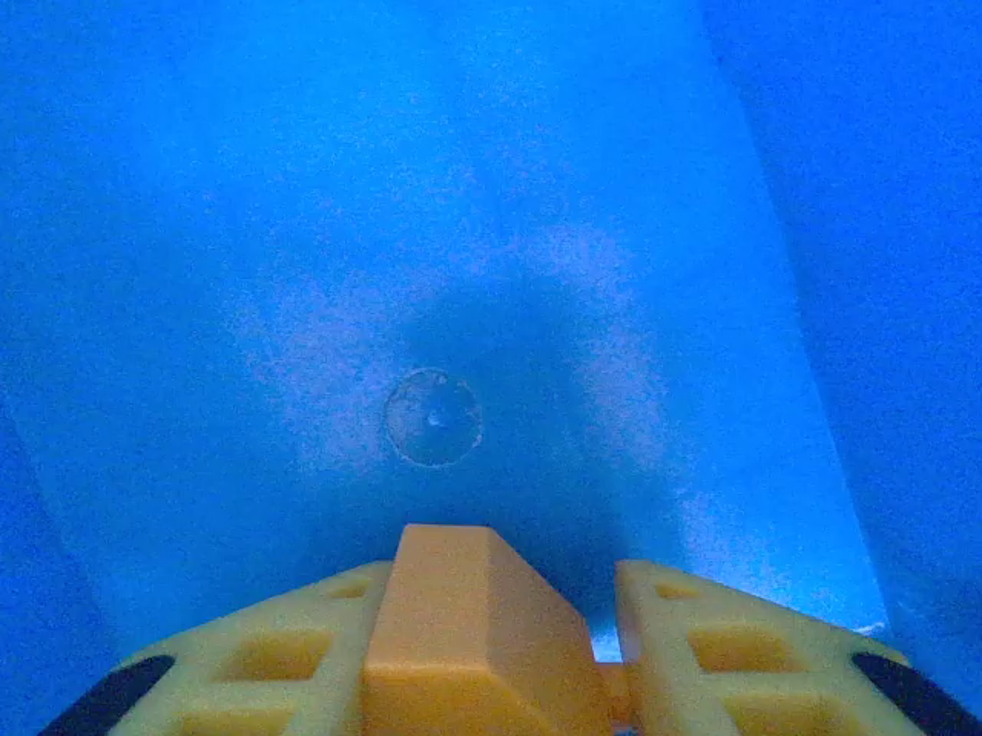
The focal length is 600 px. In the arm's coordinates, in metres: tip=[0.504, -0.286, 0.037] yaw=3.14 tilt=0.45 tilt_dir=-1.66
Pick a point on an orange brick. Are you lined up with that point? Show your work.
Orange brick: at (476, 629)
Where the gripper would land: (506, 595)
Error right in the image ≈ -0.004 m
Error up in the image ≈ 0.008 m, ignoring height (the point only appears below the landing spot because of the viewpoint)
Image right, in the arm's axes = (cos(yaw), sin(yaw)) = (cos(3.14), sin(3.14)) = (-1.000, 0.002)
Image up, in the arm's axes = (-sin(yaw), cos(yaw)) = (-0.002, -1.000)
Move = error right * image right + error up * image up = -0.004 * (-1.000, 0.002) + 0.008 * (-0.002, -1.000) = (0.004, -0.008) m
New position = tip + move = (0.504, -0.286) + (0.004, -0.008) = (0.508, -0.294) m
Length of the move = sqrt(0.004^2 + (-0.008)^2) = 0.009 m
Lined up (within 0.02 m)? 0.009 < 0.02, so yes
